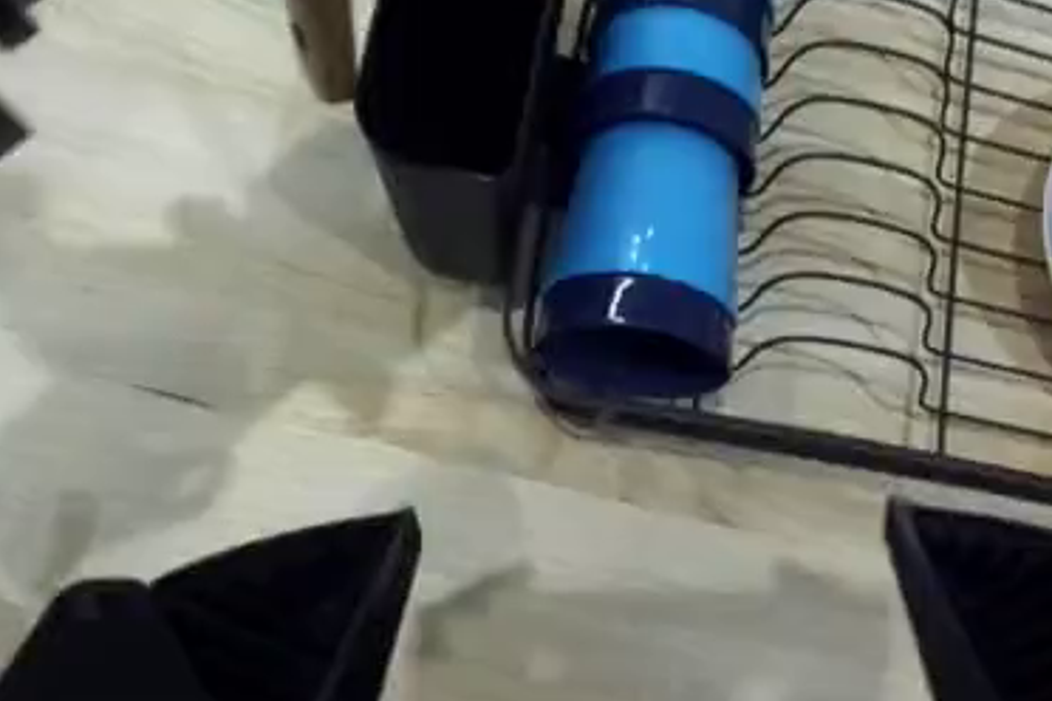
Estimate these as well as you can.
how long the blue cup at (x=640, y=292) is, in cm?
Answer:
I'd guess 10.5 cm.
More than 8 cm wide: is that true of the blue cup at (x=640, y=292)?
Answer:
no
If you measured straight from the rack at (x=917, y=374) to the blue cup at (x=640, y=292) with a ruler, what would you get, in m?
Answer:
About 0.172 m apart.
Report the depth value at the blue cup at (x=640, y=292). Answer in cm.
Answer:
It's 35.5 cm away.
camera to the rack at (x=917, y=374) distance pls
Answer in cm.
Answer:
Estimated at 47.0 cm.
